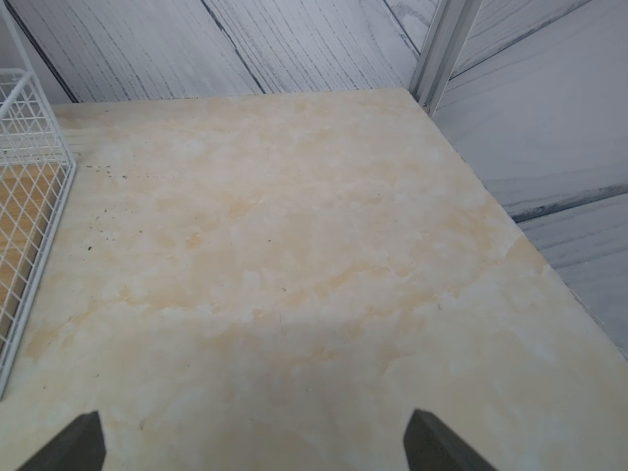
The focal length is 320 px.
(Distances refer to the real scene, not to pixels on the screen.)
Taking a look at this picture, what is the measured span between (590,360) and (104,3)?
0.480 m

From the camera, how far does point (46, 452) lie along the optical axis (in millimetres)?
65

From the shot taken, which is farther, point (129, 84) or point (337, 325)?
point (129, 84)

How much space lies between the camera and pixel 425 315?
22.1 centimetres

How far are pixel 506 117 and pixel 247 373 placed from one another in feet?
1.135

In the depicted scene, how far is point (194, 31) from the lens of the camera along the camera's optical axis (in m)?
0.333

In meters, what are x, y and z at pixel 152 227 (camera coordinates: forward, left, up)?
(0.224, 0.122, 0.005)

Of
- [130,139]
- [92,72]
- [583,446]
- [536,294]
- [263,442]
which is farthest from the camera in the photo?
[92,72]

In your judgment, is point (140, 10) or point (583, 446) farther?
point (140, 10)

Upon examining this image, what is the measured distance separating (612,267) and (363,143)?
20.9 cm

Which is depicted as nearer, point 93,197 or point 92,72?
point 93,197

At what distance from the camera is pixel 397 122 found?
0.368 metres

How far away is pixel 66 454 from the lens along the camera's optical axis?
0.065m

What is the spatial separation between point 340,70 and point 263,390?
0.364 metres

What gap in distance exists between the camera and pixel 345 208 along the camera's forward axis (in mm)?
270

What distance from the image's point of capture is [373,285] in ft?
0.750

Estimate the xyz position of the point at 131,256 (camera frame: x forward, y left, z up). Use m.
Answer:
(0.204, 0.128, -0.014)

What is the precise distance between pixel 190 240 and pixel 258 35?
0.834 feet

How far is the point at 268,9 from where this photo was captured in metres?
0.345

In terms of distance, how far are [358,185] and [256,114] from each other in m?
0.141

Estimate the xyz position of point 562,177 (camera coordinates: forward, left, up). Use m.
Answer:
(0.315, -0.207, 0.046)

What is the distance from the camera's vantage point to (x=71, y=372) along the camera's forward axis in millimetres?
154

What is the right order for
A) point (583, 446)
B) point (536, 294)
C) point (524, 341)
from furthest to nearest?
1. point (536, 294)
2. point (524, 341)
3. point (583, 446)
